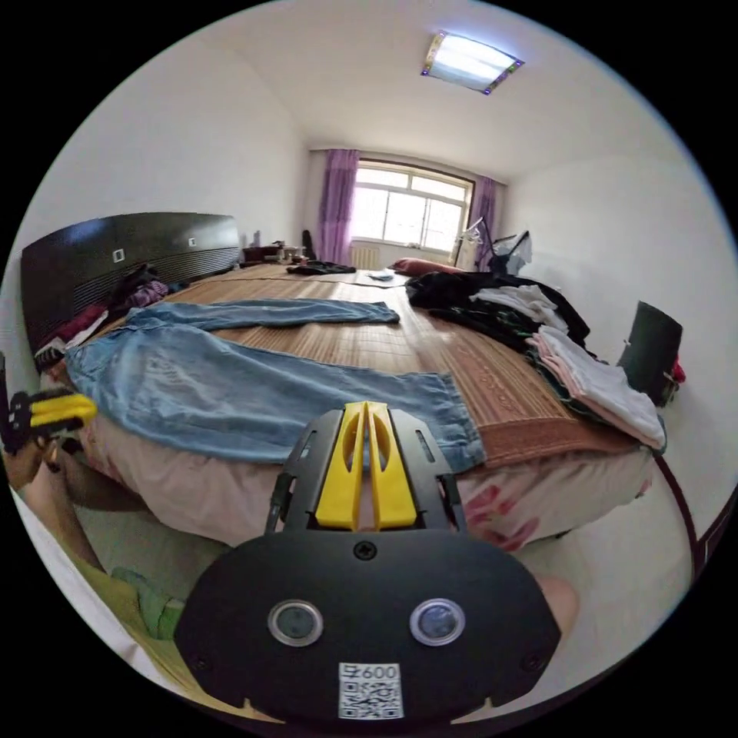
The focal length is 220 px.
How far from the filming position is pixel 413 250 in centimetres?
349.4

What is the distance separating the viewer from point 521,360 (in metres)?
0.45

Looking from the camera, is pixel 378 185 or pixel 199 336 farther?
pixel 378 185

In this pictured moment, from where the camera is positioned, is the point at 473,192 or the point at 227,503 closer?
the point at 227,503

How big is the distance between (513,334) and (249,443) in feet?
2.25

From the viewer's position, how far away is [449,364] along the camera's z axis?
0.40 metres

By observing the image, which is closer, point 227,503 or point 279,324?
point 227,503

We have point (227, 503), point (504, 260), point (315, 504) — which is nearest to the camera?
point (315, 504)

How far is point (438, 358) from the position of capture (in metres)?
0.41

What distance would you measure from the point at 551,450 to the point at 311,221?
4.14m

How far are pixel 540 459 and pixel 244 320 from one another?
668mm

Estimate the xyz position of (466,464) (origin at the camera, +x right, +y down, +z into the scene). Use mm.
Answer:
(106, 95, 210)

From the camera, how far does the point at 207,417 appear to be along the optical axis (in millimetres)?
232

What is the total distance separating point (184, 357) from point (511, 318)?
0.87 m

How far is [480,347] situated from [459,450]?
0.35 meters

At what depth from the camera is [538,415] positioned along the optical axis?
269mm

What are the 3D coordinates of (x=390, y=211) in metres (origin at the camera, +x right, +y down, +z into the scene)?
(0.391, -2.871, 3.145)

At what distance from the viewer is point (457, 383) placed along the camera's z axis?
0.34 metres

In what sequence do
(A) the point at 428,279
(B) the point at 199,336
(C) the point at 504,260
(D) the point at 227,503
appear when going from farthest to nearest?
(C) the point at 504,260
(A) the point at 428,279
(B) the point at 199,336
(D) the point at 227,503

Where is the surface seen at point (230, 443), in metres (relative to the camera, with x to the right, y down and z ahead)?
(-0.159, 0.076, 0.214)

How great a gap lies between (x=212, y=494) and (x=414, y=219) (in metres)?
4.28

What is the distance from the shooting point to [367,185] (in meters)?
2.89

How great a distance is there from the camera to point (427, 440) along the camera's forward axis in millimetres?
87
